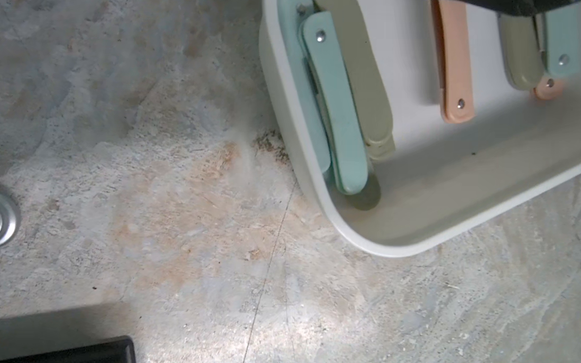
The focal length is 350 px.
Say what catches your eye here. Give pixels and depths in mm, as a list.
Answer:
- salmon-pink folded fruit knife (453, 63): 238 mm
- olive folded knife (520, 54): 265 mm

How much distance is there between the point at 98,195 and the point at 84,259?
3.6 centimetres

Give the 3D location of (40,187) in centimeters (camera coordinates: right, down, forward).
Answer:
(-13.7, 0.4, 18.8)

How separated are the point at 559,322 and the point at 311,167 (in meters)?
0.291

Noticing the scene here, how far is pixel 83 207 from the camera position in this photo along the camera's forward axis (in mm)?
195

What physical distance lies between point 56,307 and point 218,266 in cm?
9.5

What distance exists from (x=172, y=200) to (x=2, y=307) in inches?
4.26

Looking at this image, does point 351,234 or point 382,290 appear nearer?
point 351,234

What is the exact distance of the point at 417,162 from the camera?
25.2cm

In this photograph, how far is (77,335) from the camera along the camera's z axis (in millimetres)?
194

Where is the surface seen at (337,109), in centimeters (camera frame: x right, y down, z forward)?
(2.6, -3.7, 21.2)

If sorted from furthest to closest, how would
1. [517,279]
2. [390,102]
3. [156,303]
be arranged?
[517,279] > [390,102] > [156,303]

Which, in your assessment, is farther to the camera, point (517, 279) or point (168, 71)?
point (517, 279)

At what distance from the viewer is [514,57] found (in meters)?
0.266

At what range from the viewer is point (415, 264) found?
0.264 metres

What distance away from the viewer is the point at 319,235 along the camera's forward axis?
23.9cm

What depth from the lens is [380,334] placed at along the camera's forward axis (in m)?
0.257

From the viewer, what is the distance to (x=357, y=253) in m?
0.249
